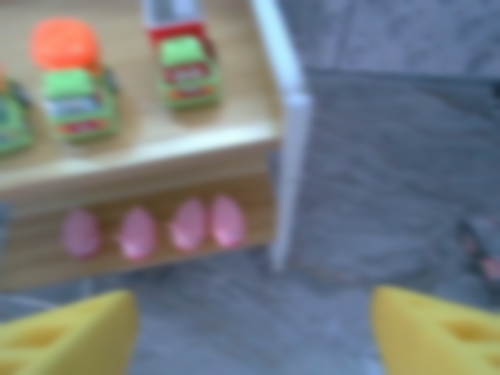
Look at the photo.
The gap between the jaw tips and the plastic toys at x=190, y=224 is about 20.5 centimetres.
